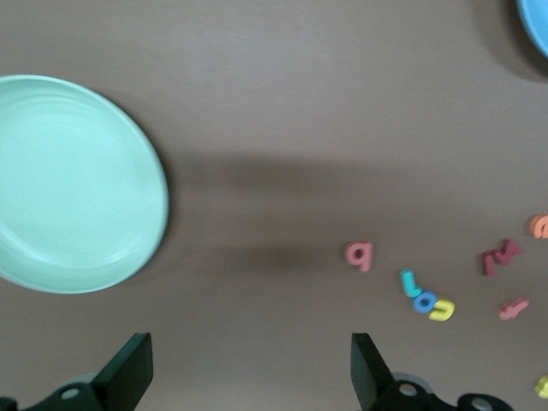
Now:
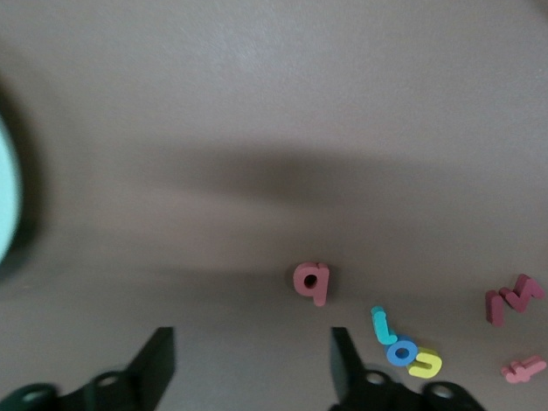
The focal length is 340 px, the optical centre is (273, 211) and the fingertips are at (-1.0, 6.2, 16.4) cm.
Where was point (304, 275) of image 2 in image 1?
[353, 250]
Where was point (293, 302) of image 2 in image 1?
[346, 270]
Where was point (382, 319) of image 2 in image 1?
[409, 278]
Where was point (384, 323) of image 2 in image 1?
[410, 280]
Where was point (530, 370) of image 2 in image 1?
[517, 308]
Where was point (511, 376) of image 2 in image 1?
[503, 314]
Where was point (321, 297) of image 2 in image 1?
[366, 265]
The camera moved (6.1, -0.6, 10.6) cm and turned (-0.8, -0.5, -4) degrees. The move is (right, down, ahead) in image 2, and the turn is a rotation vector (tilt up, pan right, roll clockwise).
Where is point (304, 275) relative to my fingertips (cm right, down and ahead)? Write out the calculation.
Same point in image 1: (353, 250)
Lens distortion: small
Without the rotation = (353, 250) rotated by (0.8, 0.5, 4) degrees = (353, 251)
Parallax in x = 353 - 304 = 49 px
Pixels from centre = 353 - 273 = 80 px
Depth = (focal length * move right - pixels from centre * move ahead) / parallax = (340 * 6.1 - 80 * 10.6) / 49 = (2074 - 848) / 49 = 1226 / 49 = 25.0 cm
Right of the camera = (x - centre x) * depth / focal length = (304 - 273) * 25.0 / 340 = 2.3 cm
Down from the camera = (y - centre y) * depth / focal length = (275 - 211) * 25.0 / 340 = 4.7 cm
Offset = (right, down, depth) - fingertips = (2.3, 4.7, 25.0) - (-1.0, 6.2, 16.4) = (3.3, -1.5, 8.6) cm
Between the fingers? no
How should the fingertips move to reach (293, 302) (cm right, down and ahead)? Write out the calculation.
Same point in image 1: (346, 270)
Lens distortion: small
Without the rotation = (346, 270) rotated by (0.8, 0.5, 4) degrees = (345, 270)
Parallax in x = 345 - 293 = 52 px
Pixels from centre = 345 - 273 = 72 px
Depth = (focal length * move right - pixels from centre * move ahead) / parallax = (340 * 6.1 - 72 * 10.6) / 52 = (2074 - 763.2) / 52 = 1310.8 / 52 = 25.2 cm
Right of the camera = (x - centre x) * depth / focal length = (293 - 273) * 25.2 / 340 = 1.5 cm
Down from the camera = (y - centre y) * depth / focal length = (302 - 211) * 25.2 / 340 = 6.7 cm
Offset = (right, down, depth) - fingertips = (1.5, 6.7, 25.2) - (-1.0, 6.2, 16.4) = (2.5, 0.5, 8.8) cm
Between the fingers? no
